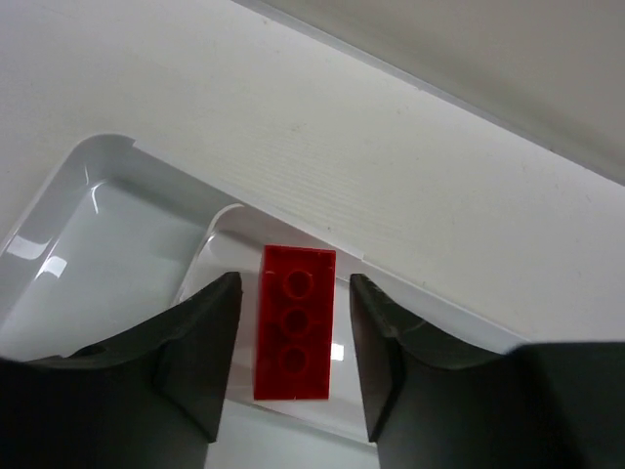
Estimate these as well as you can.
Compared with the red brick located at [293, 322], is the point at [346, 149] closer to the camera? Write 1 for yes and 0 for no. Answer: 0
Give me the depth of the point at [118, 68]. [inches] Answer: 8.2in
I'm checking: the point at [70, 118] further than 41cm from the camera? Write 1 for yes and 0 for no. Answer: 0
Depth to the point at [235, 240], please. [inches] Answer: 7.9in
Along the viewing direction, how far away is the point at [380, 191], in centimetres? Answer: 26.0cm
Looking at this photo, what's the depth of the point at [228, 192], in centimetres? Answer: 16.9cm
